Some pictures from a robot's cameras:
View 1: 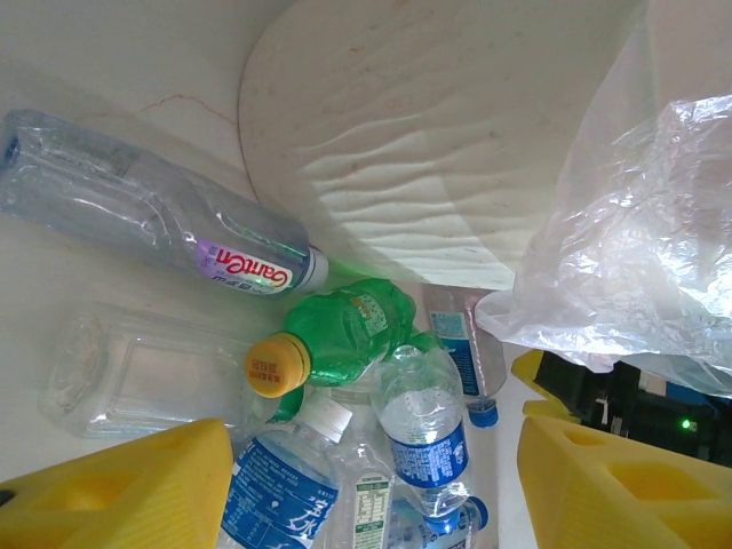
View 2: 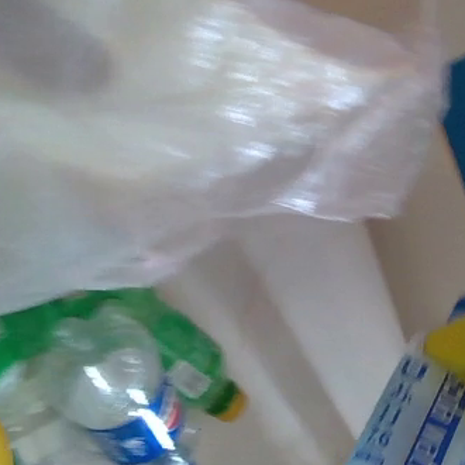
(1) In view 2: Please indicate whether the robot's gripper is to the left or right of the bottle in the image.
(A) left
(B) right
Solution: (B)
